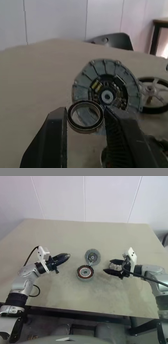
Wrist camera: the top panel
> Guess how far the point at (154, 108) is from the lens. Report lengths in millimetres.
303 millimetres.
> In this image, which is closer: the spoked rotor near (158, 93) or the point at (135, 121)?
The point at (135, 121).
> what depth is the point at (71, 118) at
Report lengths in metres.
0.108 metres.
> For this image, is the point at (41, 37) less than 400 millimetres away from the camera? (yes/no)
No.
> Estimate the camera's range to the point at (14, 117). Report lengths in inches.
11.1 inches.
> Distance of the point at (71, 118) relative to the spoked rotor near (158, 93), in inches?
9.9 inches.
